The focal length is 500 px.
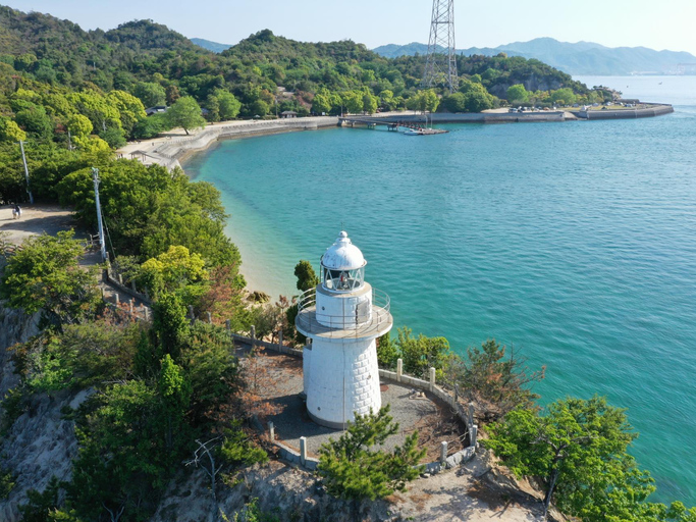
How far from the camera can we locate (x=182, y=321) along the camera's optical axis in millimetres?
15836

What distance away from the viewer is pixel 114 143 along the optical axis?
7367cm

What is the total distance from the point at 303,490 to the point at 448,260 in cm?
2978

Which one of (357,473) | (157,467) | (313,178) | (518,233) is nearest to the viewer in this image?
(357,473)

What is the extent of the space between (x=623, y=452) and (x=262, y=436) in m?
10.3

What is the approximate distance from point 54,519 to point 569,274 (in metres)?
34.4

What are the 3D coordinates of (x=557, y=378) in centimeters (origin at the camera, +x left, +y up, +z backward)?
(-1047, -587, -2509)

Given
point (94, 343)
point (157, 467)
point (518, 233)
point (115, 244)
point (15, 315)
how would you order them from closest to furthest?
point (157, 467) < point (94, 343) < point (15, 315) < point (115, 244) < point (518, 233)

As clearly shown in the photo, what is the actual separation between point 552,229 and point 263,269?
27971mm

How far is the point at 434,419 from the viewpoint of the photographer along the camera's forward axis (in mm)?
16054

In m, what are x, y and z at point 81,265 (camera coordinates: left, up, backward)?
(15.45, -0.27, -29.19)

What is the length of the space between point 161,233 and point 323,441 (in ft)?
63.9

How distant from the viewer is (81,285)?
24.2 meters

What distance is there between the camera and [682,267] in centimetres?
3833

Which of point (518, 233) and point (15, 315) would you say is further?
point (518, 233)

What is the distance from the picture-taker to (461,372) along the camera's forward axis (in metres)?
18.1

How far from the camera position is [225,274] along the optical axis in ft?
86.5

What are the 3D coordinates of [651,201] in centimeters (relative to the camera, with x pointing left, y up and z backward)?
(-3382, 664, -5599)

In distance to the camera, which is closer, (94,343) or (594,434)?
(594,434)

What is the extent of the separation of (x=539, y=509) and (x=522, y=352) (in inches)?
577

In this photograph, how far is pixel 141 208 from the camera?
3320 centimetres

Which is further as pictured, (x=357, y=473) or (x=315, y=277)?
(x=315, y=277)

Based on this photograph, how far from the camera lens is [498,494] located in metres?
13.8
